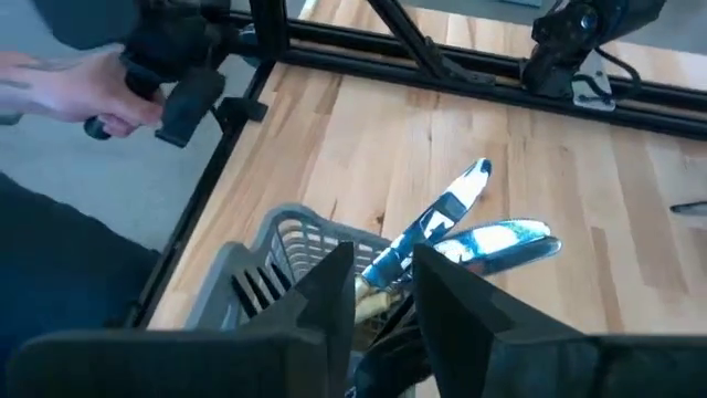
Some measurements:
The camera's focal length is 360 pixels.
[request] What's the spatial distance between point (519, 182) and point (706, 105)?
(A) 46.7 inches
(B) 11.5 inches
(C) 23.2 inches
(D) 5.7 inches
[reply] (B)
[request] Under 10 inches from the camera, point (706, 105)?
(A) No
(B) Yes
[reply] (A)
[request] please estimate depth for point (604, 200)
(A) 7.4 inches
(B) 32.8 inches
(C) 69.0 inches
(D) 15.6 inches
[reply] (D)
[request] Which one is less deep in the scene, point (312, 304) or point (519, 182)?
(A) point (519, 182)
(B) point (312, 304)
[reply] (B)
[request] Depth of point (225, 181) from the viewer?
(A) 15.2 inches
(B) 10.2 inches
[reply] (A)
